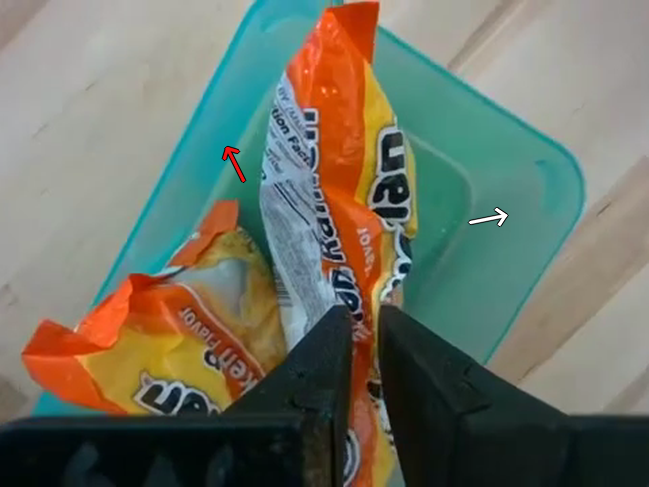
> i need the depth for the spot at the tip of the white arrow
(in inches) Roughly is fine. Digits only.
8
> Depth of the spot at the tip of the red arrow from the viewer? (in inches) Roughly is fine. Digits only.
8
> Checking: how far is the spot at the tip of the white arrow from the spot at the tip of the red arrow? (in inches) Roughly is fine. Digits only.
5
